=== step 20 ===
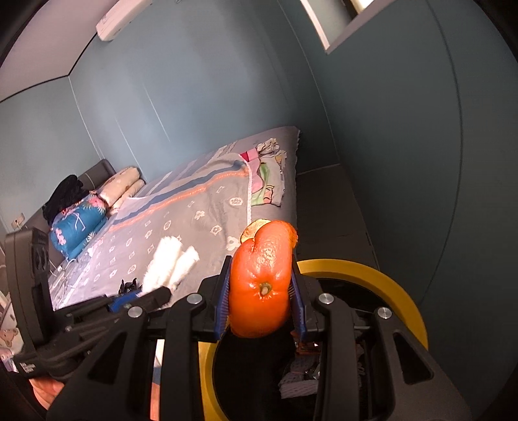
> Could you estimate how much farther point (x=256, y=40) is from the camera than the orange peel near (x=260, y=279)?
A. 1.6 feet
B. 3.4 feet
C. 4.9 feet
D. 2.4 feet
B
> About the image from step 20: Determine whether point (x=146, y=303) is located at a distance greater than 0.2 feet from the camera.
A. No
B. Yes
B
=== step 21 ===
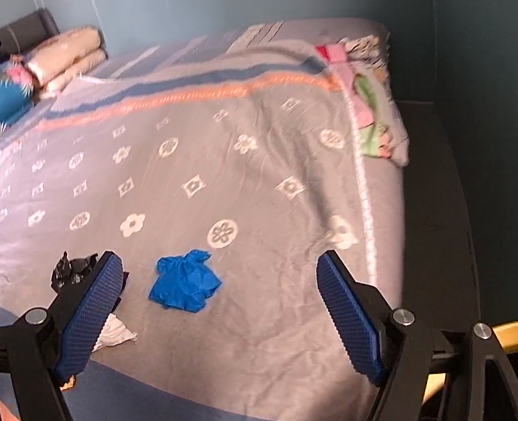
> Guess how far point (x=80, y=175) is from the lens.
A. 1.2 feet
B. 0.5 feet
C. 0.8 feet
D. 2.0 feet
D
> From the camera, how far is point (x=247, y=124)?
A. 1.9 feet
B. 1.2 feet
A
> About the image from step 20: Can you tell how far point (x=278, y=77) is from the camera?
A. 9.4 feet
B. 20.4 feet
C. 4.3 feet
C
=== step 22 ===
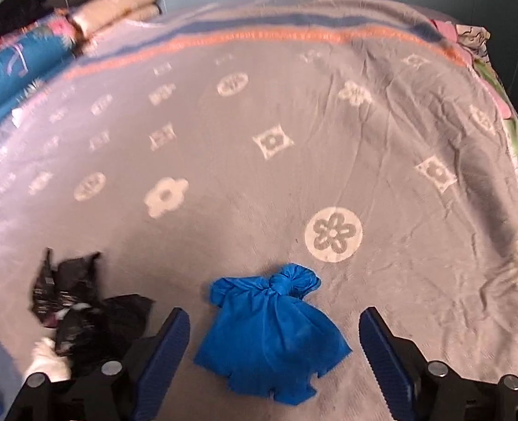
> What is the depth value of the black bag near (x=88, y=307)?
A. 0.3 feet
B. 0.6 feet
B
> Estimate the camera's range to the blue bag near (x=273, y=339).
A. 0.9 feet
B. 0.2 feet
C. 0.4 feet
C
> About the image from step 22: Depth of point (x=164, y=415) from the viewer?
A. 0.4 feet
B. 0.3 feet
A
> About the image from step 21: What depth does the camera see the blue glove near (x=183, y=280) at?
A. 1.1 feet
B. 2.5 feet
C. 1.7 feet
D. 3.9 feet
A
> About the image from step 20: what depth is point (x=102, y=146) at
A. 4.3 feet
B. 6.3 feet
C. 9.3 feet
B
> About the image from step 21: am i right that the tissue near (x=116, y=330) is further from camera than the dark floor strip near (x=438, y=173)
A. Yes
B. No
B
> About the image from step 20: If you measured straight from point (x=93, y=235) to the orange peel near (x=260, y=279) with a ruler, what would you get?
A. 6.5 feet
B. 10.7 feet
A
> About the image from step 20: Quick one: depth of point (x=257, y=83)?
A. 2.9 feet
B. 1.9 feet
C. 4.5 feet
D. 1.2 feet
C
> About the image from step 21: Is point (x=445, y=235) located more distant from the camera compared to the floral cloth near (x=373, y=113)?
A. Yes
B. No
A
